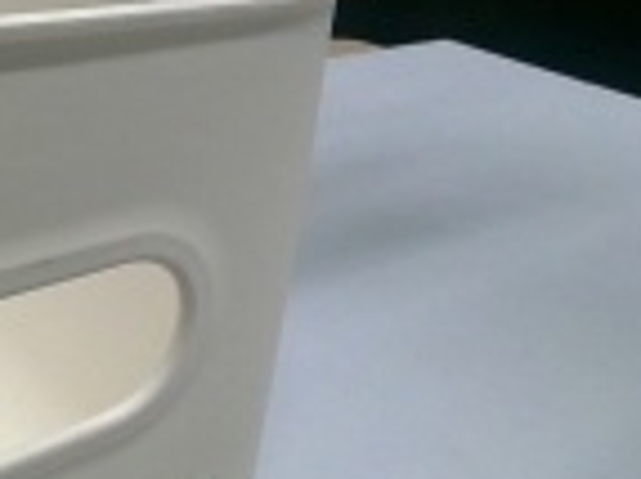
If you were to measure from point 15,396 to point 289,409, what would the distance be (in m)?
0.084

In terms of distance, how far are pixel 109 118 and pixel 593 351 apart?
0.281 meters

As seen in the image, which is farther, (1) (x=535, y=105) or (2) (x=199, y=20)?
(1) (x=535, y=105)

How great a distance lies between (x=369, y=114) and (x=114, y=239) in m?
0.445

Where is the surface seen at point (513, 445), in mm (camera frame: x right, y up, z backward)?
(58, -63, -313)

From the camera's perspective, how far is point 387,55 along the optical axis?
68.7 centimetres

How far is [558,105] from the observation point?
0.637 meters

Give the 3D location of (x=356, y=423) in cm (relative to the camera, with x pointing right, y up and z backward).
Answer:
(1.0, -5.7, -31.2)

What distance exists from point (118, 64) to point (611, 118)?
54.6 centimetres

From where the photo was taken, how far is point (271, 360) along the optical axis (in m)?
0.191

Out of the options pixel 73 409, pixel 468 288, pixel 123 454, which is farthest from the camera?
pixel 468 288

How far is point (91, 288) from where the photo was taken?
0.252m

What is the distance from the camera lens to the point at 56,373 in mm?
271

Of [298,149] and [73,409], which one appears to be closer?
[298,149]

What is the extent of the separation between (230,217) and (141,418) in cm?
3.7

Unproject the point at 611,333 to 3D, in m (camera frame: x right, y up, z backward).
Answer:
(0.109, -0.035, -0.385)

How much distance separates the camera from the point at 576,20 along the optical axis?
4.379 ft

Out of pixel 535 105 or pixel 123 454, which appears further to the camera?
pixel 535 105

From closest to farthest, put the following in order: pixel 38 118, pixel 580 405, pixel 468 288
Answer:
1. pixel 38 118
2. pixel 580 405
3. pixel 468 288

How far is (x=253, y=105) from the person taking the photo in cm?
14.9

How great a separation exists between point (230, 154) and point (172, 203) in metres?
0.013

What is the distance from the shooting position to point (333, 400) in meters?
0.321

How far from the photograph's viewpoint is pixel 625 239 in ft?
1.529
